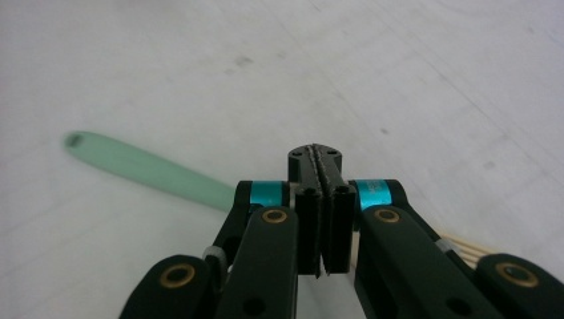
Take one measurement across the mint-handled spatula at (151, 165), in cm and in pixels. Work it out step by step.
Physical span ≈ 1.4 cm
Opposite edges: (144, 184), (155, 155)
Span in the image = √((155 − 144)² + (184 − 155)²) = 31 px
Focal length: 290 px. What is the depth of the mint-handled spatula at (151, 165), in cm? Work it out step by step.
Distance = focal length × physical span ÷ span in the image = 290 × 1.4 ÷ 31 = 13.1 cm
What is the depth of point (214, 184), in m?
0.129
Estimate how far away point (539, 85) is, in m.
0.133
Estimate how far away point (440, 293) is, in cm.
4.5
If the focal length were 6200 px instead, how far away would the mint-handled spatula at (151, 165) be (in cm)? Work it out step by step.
Distance = focal length × physical span ÷ span in the image = 6200 × 1.4 ÷ 31 = 280.0 cm
